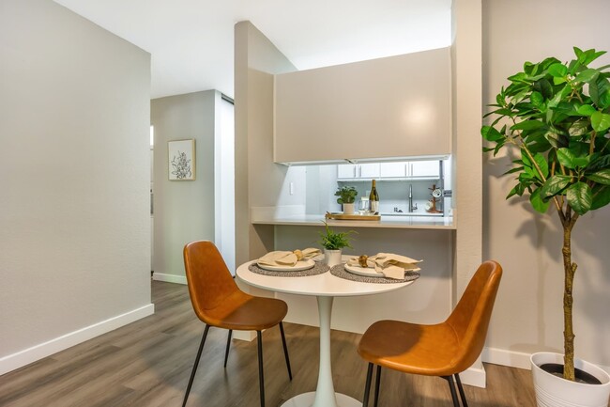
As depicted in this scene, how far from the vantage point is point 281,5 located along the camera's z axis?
89.0 inches

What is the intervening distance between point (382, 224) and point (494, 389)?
118 centimetres

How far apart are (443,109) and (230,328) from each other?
6.67 feet

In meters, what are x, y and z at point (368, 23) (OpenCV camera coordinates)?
(0.52, -1.48, 2.49)

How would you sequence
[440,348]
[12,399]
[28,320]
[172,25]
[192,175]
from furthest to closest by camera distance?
[192,175], [172,25], [28,320], [12,399], [440,348]

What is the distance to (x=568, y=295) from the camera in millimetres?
1479

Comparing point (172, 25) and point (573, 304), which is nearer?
point (573, 304)

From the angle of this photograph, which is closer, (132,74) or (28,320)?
(28,320)

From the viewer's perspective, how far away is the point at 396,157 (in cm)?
238

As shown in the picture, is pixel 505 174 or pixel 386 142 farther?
pixel 386 142

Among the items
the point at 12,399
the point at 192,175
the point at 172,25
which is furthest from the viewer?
the point at 192,175

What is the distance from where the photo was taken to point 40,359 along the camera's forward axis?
6.91 ft

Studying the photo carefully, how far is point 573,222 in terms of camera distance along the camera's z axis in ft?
4.98

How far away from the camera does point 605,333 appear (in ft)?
6.27

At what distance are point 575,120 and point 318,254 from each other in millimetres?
1456

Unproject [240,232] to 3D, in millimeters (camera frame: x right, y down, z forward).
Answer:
(-533, 241, 2500)

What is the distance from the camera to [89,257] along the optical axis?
8.11 feet

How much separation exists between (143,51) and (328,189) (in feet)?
9.23

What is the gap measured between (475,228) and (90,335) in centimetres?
300

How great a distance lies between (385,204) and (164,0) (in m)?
3.72

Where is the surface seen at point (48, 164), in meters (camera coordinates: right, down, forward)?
(-1.86, -0.28, 2.18)

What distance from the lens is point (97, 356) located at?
218 cm

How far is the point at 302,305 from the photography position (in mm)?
2738
